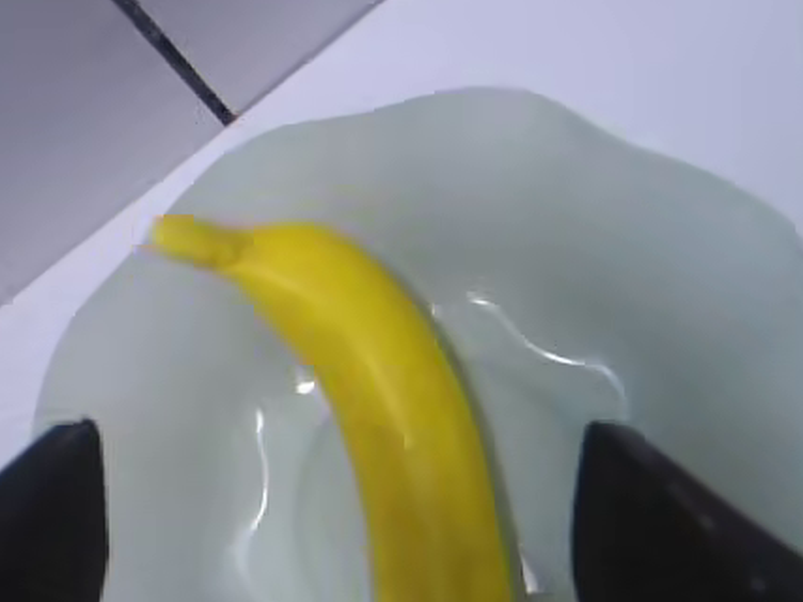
What's the distance from the claw tips to the plate seen at (691, 275)?
14.1 centimetres
